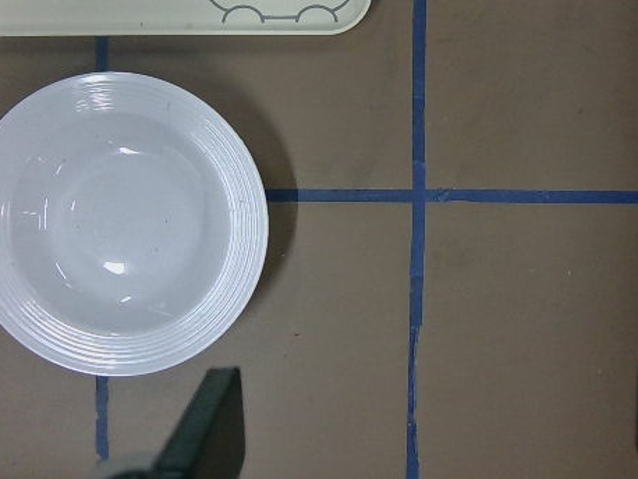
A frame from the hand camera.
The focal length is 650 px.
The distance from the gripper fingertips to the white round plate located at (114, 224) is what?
about 40.6 centimetres
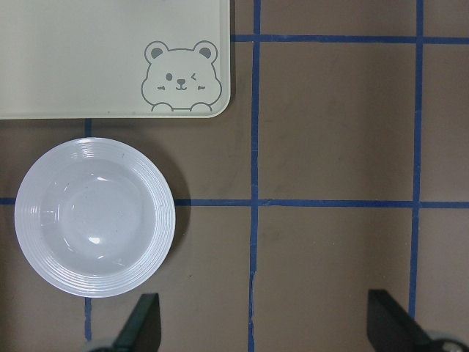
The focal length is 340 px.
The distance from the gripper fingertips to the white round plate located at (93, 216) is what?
about 40.6 centimetres
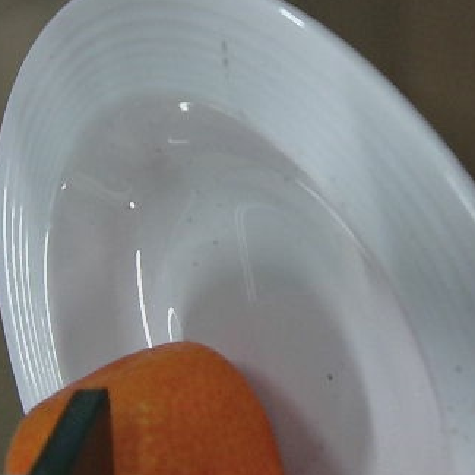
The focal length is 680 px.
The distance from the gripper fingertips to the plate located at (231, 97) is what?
about 7.4 centimetres
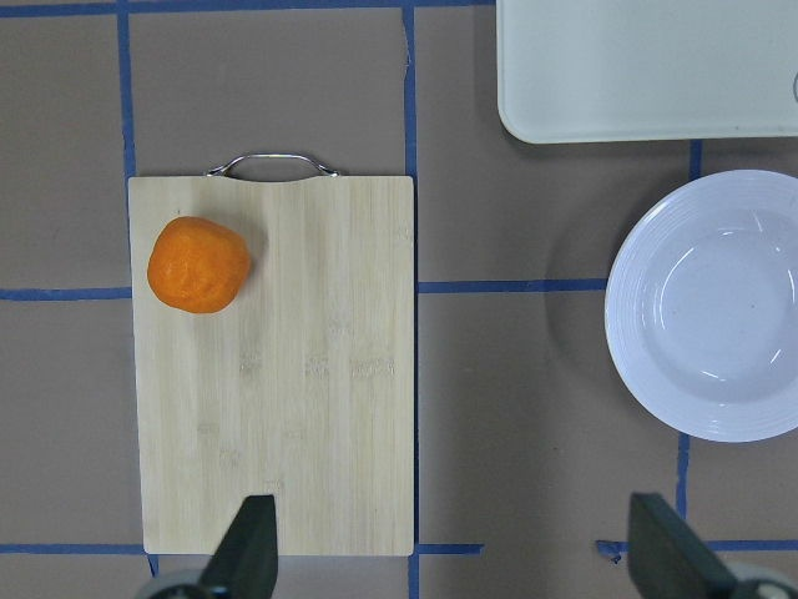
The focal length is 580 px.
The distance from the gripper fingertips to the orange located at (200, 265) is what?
about 32.0 centimetres
